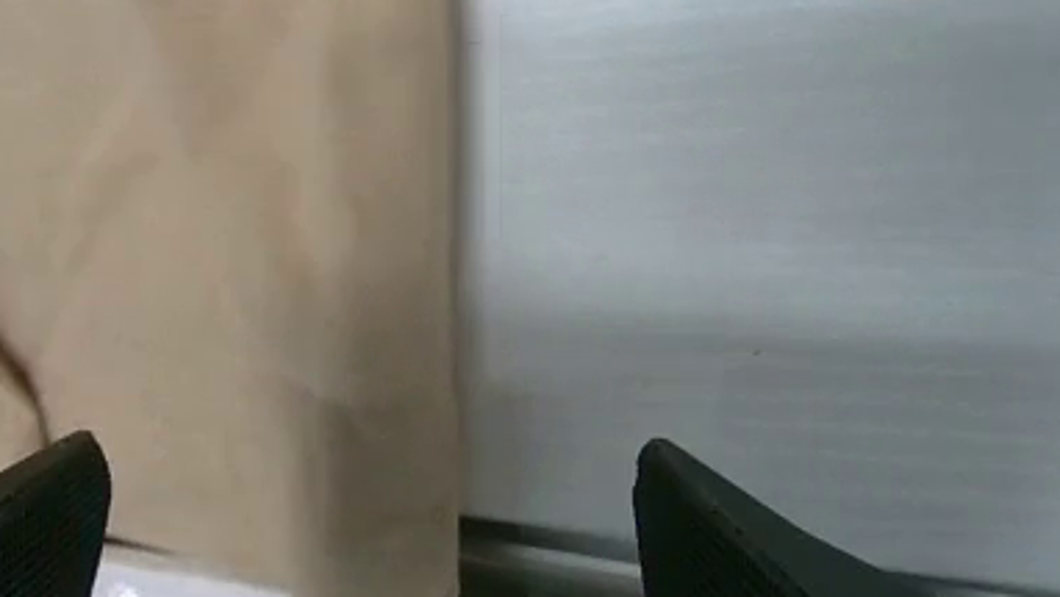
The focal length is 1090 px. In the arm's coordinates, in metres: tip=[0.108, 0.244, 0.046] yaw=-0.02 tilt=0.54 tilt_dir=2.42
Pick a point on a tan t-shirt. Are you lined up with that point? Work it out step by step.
Tan t-shirt: pixel (359, 551)
Going straight down, the gripper lands at: (458, 355)
Error right in the picture ≈ -0.015 m
Error up in the picture ≈ -0.042 m
Picture right, in the arm's axes = (cos(yaw), sin(yaw)) = (cos(-0.02), sin(-0.02)) = (1.000, -0.020)
Picture up, in the arm's axes = (-sin(yaw), cos(yaw)) = (0.020, 1.000)
Move = error right × picture right + error up × picture up = -0.015 × (1.000, -0.020) + (-0.042) × (0.020, 1.000) = (-0.016, -0.042) m
Target = tip + move = (0.108, 0.244) + (-0.016, -0.042) = (0.092, 0.202) m
Distance to move = √((-0.016)² + (-0.042)²) = 0.045 m
Lined up (within 0.02 m)? 0.045 ≥ 0.02, so no
